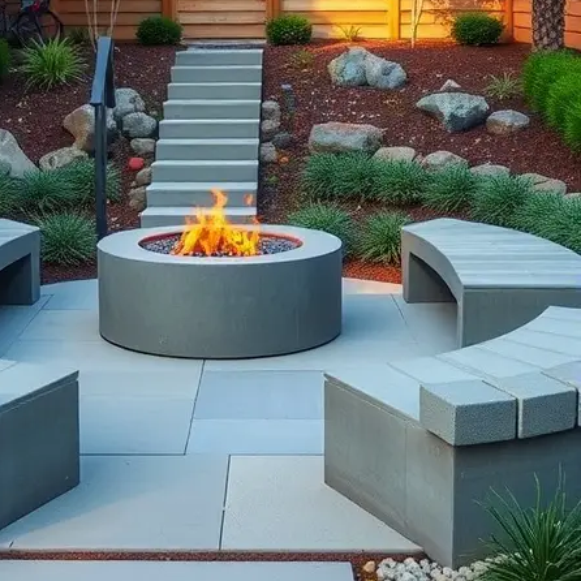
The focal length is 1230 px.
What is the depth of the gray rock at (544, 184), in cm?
915.6
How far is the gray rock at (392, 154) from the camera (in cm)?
1007.8
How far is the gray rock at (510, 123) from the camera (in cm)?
1047.7
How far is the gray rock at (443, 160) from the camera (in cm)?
992.2
